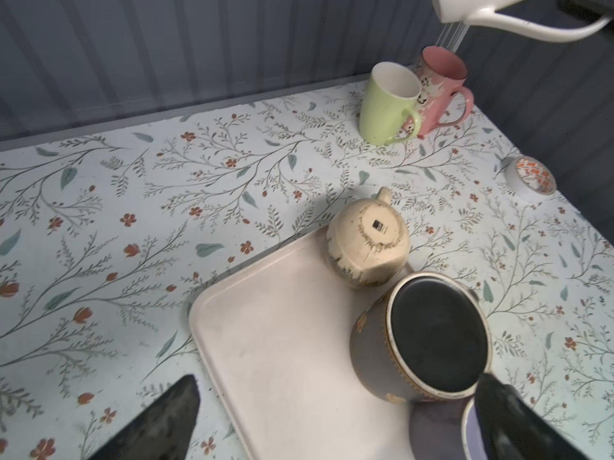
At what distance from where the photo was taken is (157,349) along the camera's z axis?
0.303m

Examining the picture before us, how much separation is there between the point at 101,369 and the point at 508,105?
0.823 m

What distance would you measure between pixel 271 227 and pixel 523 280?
1.310ft

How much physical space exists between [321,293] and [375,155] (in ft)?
0.856

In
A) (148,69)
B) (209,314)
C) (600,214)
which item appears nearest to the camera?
(209,314)

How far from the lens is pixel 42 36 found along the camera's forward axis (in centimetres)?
34.5

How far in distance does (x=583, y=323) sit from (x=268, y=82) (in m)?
0.647

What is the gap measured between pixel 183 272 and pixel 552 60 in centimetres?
73.6

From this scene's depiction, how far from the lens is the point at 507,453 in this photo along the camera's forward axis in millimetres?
75

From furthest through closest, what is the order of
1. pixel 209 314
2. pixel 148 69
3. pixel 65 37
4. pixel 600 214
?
pixel 600 214 > pixel 148 69 > pixel 65 37 > pixel 209 314

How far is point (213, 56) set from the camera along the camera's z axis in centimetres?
44.4

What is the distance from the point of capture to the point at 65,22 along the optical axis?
34.4 centimetres

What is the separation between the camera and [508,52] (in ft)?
1.826

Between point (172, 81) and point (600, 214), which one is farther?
point (600, 214)

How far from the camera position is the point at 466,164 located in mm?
516

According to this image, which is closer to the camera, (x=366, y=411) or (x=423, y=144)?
(x=366, y=411)

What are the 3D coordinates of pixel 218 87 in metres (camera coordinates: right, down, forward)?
(-0.146, -0.226, 0.489)

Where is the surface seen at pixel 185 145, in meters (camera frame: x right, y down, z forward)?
(-0.174, -0.115, 0.427)

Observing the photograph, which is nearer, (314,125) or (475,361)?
(475,361)

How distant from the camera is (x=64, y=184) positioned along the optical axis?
37.2cm

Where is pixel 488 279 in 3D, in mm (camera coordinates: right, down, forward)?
(280, 71, 401)

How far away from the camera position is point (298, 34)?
476 millimetres

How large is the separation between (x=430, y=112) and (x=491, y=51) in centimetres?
29.0
